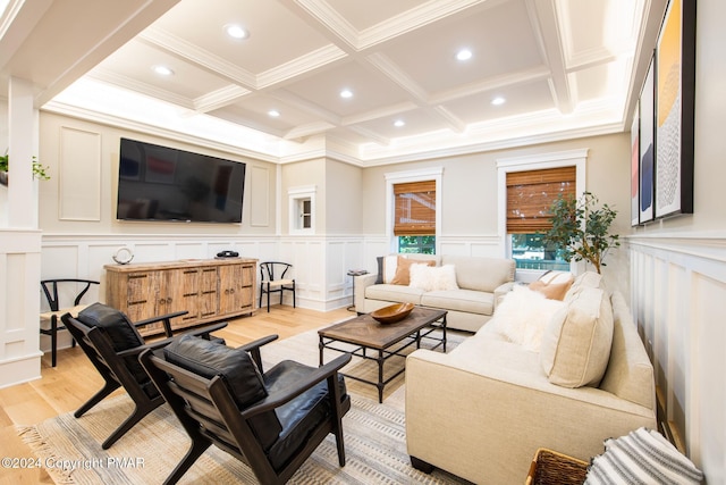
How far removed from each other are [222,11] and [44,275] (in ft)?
10.5

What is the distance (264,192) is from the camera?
5.74 m

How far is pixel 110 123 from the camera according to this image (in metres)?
3.88

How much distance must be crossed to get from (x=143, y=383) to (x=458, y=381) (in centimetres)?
189

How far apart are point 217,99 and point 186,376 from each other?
3574 mm

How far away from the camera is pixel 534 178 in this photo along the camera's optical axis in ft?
15.1

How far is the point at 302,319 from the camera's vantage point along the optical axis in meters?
4.77

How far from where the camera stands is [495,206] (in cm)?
488

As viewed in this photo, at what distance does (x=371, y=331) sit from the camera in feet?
8.87

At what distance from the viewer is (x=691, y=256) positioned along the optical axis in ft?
3.92

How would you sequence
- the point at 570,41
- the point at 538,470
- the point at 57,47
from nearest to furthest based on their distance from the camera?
the point at 538,470, the point at 57,47, the point at 570,41

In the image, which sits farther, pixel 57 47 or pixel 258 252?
pixel 258 252

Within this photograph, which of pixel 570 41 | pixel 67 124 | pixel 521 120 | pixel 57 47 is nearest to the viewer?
pixel 57 47

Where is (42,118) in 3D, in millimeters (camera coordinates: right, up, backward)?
(-3351, 1293, -3465)

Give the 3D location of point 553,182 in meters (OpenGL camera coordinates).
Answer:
(2.58, 0.82, -4.49)

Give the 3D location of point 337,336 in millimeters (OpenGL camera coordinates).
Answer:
(-201, -740, -2604)

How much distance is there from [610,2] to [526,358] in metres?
2.55

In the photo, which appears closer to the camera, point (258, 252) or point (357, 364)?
point (357, 364)

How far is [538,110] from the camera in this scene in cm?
438

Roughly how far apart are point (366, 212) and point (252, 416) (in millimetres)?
5098

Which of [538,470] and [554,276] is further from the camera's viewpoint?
[554,276]

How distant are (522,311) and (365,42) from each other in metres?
2.43

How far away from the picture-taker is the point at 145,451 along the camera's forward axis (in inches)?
74.1
